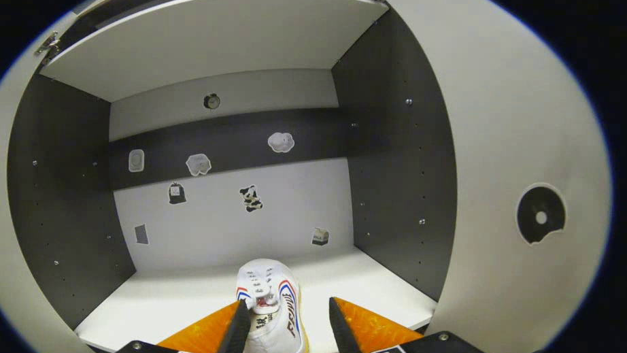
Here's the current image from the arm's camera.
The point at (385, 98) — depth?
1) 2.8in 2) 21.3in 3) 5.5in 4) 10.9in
4)
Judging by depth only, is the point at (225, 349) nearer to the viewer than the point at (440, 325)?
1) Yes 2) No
1)
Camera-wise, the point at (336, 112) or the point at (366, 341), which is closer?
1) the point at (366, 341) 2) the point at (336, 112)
1)
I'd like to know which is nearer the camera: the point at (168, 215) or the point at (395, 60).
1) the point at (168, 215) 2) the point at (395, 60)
2)
